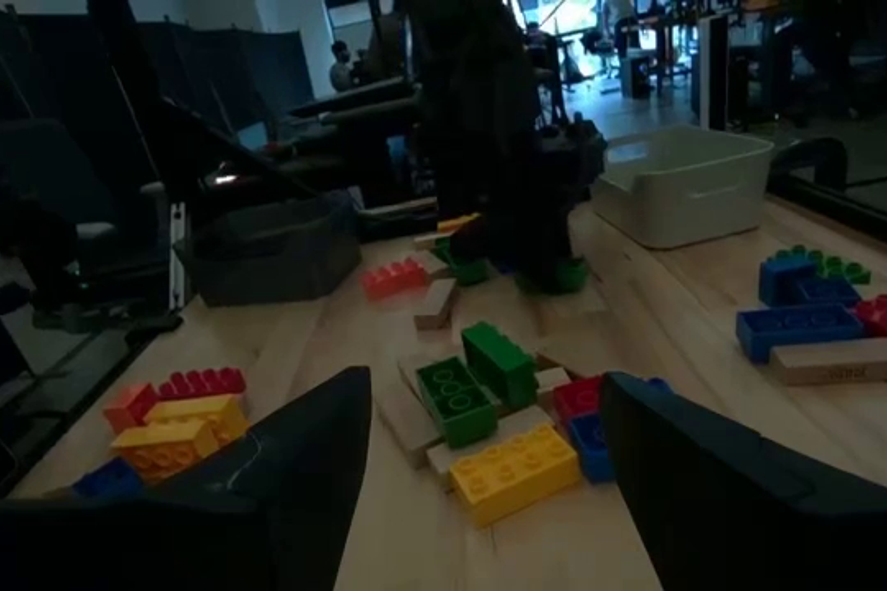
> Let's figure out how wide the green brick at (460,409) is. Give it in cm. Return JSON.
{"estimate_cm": 3.3}
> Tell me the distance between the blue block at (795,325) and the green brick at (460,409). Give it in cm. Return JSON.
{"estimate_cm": 22.8}
